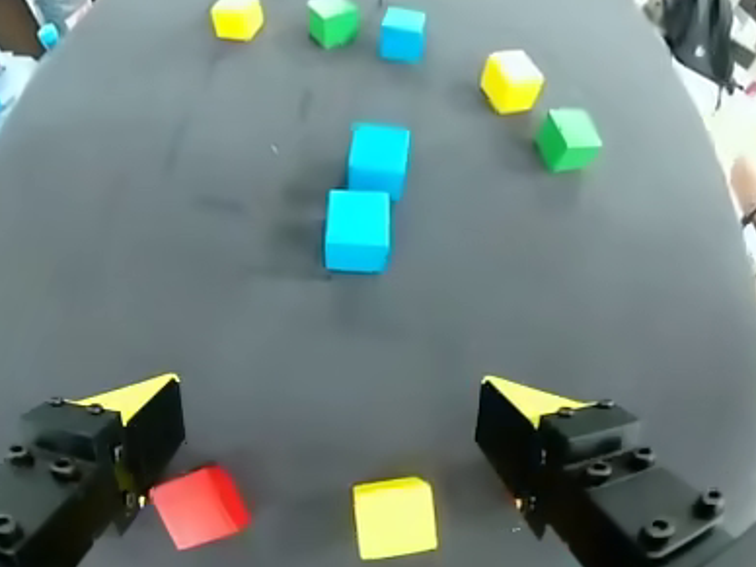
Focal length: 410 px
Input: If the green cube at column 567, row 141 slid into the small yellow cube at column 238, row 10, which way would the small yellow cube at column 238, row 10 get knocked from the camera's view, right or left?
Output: left
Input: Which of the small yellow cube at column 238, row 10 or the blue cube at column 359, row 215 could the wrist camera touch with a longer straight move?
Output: the small yellow cube
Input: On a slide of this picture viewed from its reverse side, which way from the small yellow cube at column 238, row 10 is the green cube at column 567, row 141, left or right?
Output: left
